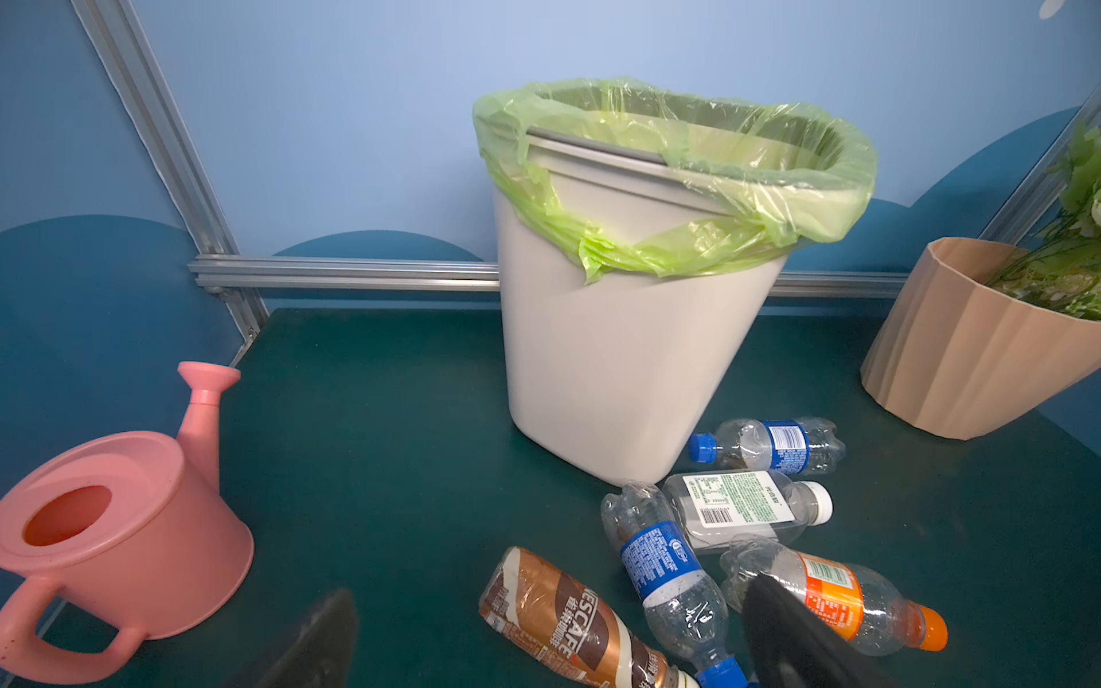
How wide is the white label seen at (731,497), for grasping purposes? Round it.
0.05 m
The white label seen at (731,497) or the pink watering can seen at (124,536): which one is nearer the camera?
the pink watering can
